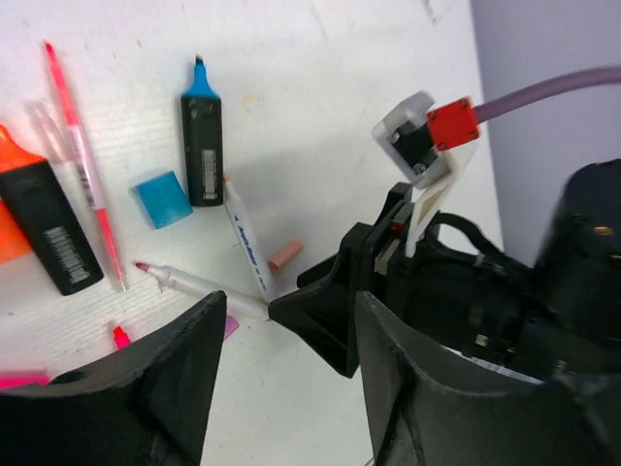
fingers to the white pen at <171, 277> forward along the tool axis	7cm.
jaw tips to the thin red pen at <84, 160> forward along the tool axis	10cm.
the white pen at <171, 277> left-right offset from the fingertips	Left by 9cm.
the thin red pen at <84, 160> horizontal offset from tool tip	Left by 12cm.
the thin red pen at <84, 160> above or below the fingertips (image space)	Above.
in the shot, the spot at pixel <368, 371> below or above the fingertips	Below.
